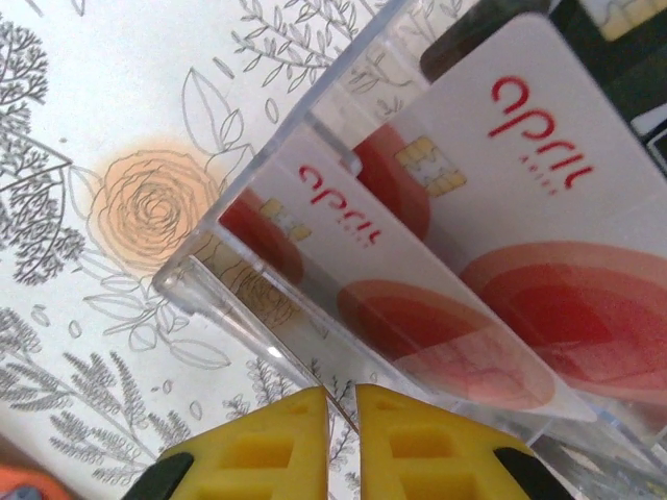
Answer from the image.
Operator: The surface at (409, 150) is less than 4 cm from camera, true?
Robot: no
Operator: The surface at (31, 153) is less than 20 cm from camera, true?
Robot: yes
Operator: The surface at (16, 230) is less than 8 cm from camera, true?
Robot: no
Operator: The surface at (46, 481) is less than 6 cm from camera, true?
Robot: no
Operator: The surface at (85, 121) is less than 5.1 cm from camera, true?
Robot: no
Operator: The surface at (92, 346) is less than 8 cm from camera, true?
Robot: no
